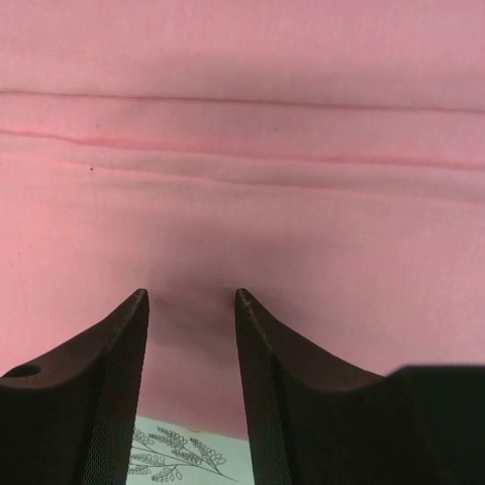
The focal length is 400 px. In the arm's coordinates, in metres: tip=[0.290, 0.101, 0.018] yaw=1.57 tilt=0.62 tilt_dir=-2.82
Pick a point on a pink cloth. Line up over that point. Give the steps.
Pink cloth: at (76, 154)
Where the gripper would land: (196, 288)
Offset right in the image ≈ -0.044 m
Offset up in the image ≈ 0.052 m
Image right, in the arm's axes = (cos(yaw), sin(yaw)) = (cos(1.57), sin(1.57)) = (0.001, 1.000)
Image up, in the arm's axes = (-sin(yaw), cos(yaw)) = (-1.000, 0.001)
Move = offset right · image right + offset up · image up = -0.044 · (0.001, 1.000) + 0.052 · (-1.000, 0.001) = (-0.052, -0.044) m
Goal = tip + move = (0.290, 0.101) + (-0.052, -0.044) = (0.238, 0.057) m
Length of the move = √((-0.052)² + (-0.044)²) = 0.068 m
Lined up before the move (within 0.02 m)? 0.068 ≥ 0.02, so no
